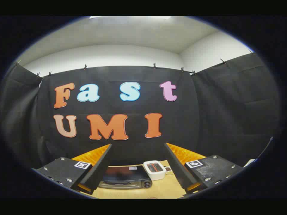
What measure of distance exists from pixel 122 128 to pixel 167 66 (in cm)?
165.6

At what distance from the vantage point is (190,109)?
1.066 meters

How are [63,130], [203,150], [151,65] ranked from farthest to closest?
1. [151,65]
2. [203,150]
3. [63,130]

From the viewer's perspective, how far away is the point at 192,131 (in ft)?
3.369

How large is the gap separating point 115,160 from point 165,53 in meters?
2.411

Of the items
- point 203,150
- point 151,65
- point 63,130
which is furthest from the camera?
point 151,65

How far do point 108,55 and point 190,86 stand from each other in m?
1.519

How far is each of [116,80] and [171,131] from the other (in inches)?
32.25

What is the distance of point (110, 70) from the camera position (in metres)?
0.922

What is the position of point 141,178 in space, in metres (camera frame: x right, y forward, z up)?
(-0.007, 0.500, -0.558)

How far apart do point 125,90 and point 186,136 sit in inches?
34.24

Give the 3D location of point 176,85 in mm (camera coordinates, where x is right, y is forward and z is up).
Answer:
(376, 1065, 293)

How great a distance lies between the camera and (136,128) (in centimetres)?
88.5

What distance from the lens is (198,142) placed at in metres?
1.046

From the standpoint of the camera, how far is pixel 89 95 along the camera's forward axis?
33.10 inches

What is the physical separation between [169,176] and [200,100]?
1.046m

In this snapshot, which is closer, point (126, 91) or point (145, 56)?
point (126, 91)

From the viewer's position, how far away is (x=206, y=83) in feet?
3.331

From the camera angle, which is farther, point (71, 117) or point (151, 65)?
point (151, 65)

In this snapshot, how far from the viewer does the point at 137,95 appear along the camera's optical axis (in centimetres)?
94.0

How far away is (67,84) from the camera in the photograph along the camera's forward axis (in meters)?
0.800

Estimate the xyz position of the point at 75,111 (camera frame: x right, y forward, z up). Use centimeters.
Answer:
(-65.5, 79.0, -3.8)

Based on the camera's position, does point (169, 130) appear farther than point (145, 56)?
No
